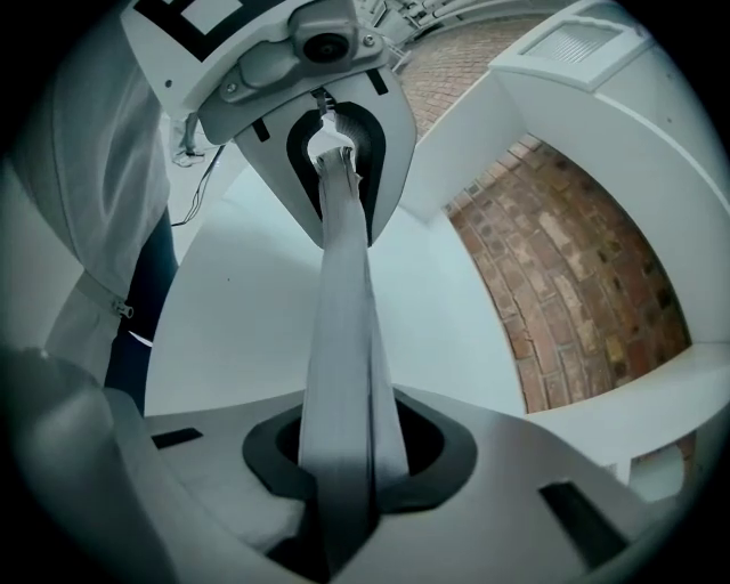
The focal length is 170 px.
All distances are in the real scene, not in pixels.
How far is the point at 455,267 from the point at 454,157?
1.147 ft

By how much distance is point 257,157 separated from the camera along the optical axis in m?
0.064

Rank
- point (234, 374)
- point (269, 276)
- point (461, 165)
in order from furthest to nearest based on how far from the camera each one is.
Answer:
point (461, 165), point (269, 276), point (234, 374)

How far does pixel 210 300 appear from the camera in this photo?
0.141 metres

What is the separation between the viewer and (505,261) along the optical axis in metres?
0.431

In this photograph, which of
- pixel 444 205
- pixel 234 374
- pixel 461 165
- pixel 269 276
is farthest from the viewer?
pixel 444 205

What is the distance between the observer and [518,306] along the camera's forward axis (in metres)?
0.387

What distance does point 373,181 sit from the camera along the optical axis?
0.285 feet

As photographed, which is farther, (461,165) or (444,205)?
(444,205)

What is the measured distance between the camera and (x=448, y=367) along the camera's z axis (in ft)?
0.844

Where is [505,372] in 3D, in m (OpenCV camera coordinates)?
(0.316, 0.177, 0.302)

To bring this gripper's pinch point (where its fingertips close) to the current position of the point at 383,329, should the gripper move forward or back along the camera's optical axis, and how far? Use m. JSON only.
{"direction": "forward", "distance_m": 0.130}

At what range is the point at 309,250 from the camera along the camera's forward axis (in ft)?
0.769

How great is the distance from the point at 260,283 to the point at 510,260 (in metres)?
0.612

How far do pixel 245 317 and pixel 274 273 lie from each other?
0.064 m

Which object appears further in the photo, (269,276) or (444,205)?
(444,205)

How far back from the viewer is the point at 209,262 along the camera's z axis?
0.513ft

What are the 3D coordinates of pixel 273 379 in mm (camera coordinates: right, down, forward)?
(-87, 80, 140)

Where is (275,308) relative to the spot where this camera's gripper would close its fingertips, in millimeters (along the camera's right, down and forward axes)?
(-91, -37, 66)

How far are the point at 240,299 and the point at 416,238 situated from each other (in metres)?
0.445

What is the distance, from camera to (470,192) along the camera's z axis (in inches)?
21.64

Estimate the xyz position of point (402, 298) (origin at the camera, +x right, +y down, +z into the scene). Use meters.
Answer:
(0.063, 0.008, 0.290)

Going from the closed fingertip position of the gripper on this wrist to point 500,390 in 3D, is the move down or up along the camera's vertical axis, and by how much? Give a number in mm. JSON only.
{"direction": "down", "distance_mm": 147}

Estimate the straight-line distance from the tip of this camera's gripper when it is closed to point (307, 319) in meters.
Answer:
0.099

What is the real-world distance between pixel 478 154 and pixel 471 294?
0.453m

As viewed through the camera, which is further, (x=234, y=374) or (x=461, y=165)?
(x=461, y=165)

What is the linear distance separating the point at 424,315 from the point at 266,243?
27.8cm
